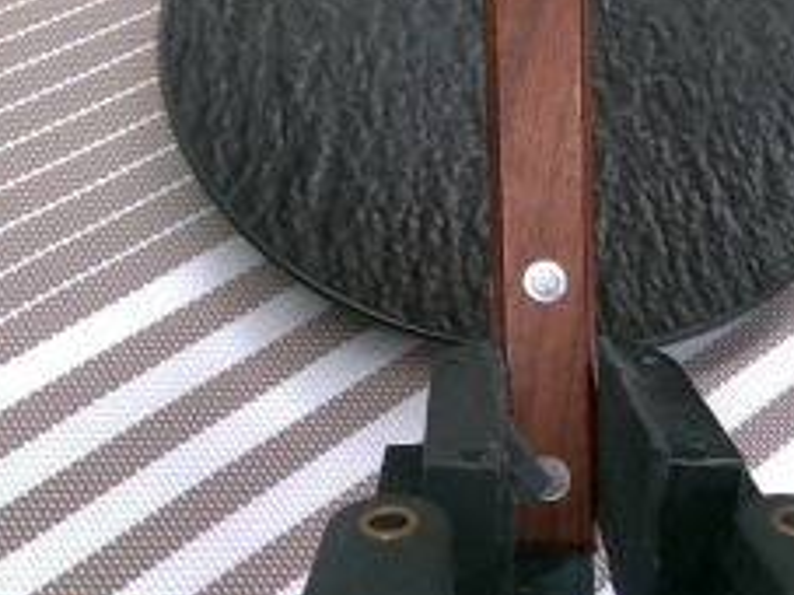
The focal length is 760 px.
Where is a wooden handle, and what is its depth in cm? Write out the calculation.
Pixel: (540, 176)
Edge pixels: (495, 263), (593, 261)
Size in the image = sqrt((593 - 495)^2 + (263 - 261)^2) = 98 px
Physical size ≈ 1.3 cm
Distance = focal length * physical size / size in the image = 760 * 1.3 / 98 = 10.1 cm
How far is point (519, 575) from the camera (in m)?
0.098
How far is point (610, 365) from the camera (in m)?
0.097
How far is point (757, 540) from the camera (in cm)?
7.2
